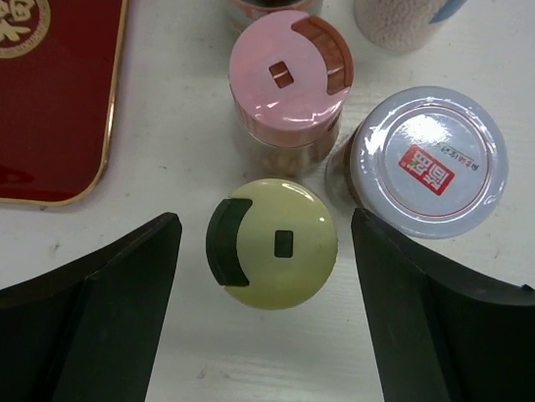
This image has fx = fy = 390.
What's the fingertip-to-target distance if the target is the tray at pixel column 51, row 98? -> 0.183 meters.
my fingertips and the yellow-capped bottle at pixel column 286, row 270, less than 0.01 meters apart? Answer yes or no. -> No.
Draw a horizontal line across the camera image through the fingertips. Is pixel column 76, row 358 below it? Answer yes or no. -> Yes.
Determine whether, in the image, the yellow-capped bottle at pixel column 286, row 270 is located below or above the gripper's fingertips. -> Below.
